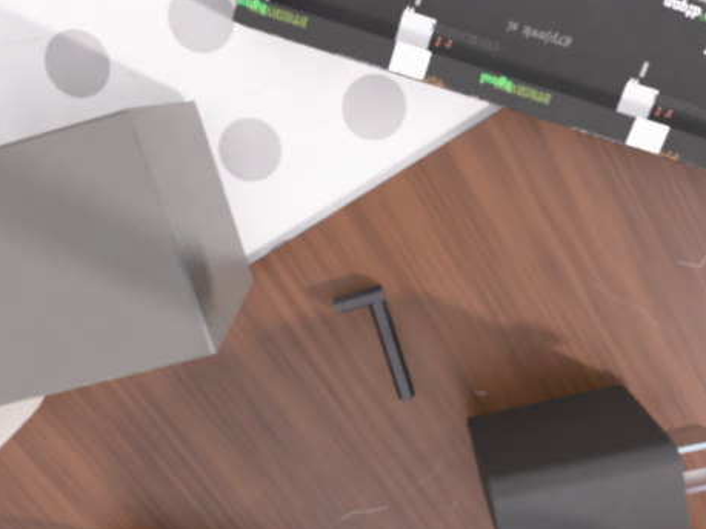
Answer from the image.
Point (149,154) has a depth from the camera of 12 cm.
From the viewpoint of this photo, the block at (80,251) is 12 cm away.
Along the camera's viewing axis, the hex key at (383,331) is 18 cm out.
The camera's distance to point (325,523) comes out to 20 cm.
The distance between the lens and the plug at (586,477) is 15 cm.
In the real scene, the block at (80,251) and the plug at (586,477) are separated by 13 cm, point to point.
The distance between the lens and point (336,446) is 19 cm.
The image puts point (176,525) at a depth of 20 cm.
